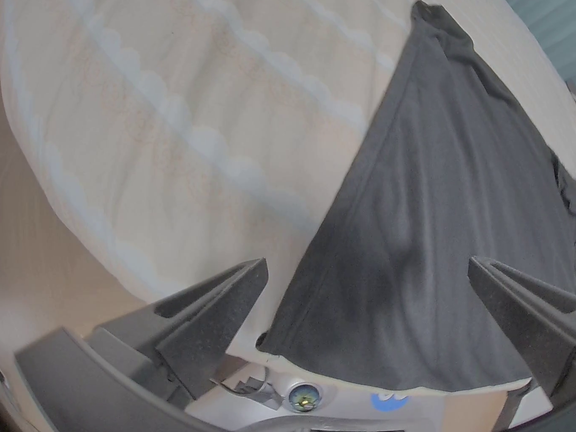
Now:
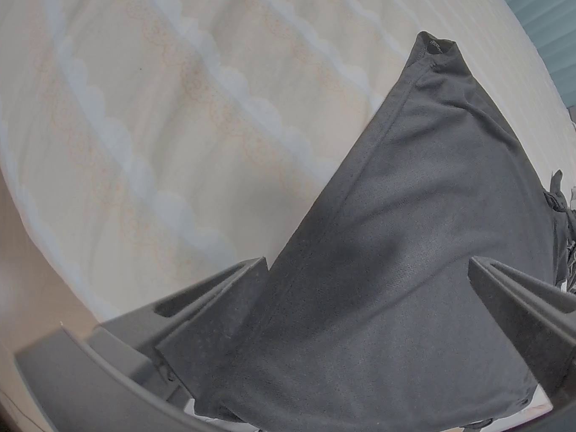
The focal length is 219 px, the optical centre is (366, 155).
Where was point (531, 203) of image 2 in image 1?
[539, 160]
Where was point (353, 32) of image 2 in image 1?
[353, 5]
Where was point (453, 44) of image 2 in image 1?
[443, 9]
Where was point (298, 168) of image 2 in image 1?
[320, 107]
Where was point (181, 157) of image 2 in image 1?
[214, 97]
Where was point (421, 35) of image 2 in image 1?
[417, 4]
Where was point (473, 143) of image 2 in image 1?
[474, 98]
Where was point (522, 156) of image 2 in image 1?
[523, 115]
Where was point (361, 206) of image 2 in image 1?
[379, 140]
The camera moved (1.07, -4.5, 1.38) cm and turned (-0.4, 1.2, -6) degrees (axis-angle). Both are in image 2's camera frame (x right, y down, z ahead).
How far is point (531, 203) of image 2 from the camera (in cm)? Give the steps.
Match in image 1: (539, 160)
Lens distortion: too large to triangulate
Depth ~ 31.7 cm
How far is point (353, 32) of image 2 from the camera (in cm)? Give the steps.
Match in image 1: (353, 5)
Lens distortion: too large to triangulate
Depth ~ 18.5 cm
